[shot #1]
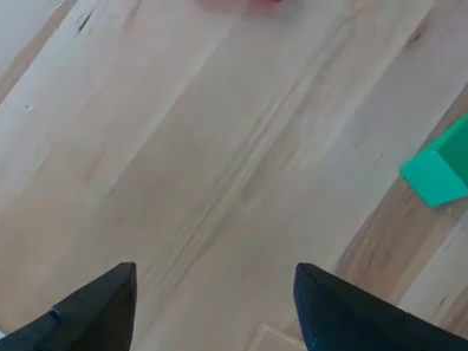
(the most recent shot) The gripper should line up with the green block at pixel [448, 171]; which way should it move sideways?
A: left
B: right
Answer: B
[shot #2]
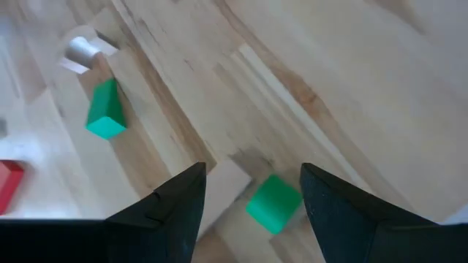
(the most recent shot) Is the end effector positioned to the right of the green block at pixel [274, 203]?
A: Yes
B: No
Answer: B
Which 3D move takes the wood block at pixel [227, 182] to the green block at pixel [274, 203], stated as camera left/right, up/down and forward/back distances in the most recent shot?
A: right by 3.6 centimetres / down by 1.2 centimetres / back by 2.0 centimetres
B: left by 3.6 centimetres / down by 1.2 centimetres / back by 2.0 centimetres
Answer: A
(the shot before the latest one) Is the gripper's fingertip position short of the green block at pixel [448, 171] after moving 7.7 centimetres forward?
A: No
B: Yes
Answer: B
